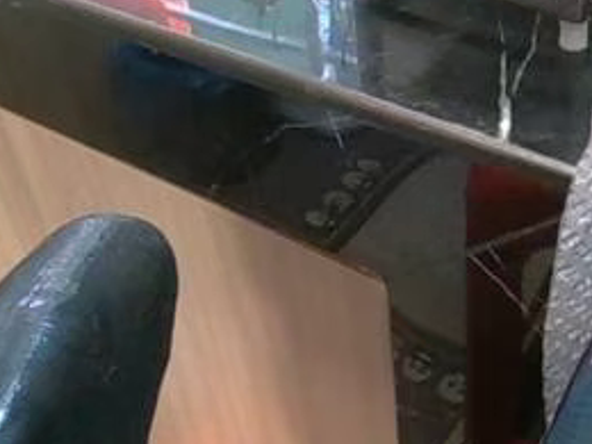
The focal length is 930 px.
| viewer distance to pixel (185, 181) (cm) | 53 |
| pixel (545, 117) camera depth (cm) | 34 |
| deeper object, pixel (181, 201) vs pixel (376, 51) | pixel (181, 201) |
